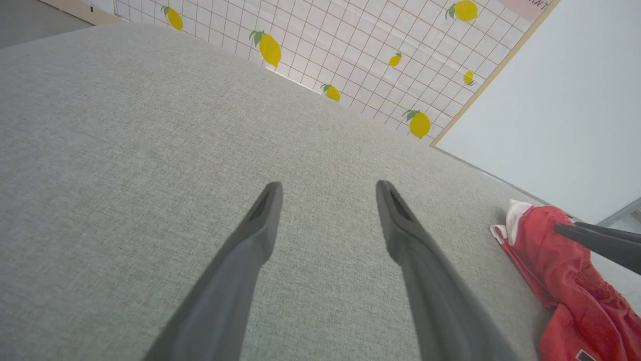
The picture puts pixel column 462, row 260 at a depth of 22.9 cm.
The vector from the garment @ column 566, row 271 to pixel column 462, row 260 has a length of 10.3 cm.
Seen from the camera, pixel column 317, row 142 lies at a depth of 27.5 cm.
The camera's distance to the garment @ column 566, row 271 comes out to 22.2 cm.
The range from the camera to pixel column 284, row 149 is 24.4 cm.
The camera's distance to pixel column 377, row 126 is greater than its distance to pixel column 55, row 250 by 26.0 cm.
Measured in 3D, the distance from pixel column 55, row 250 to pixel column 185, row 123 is 13.1 cm.
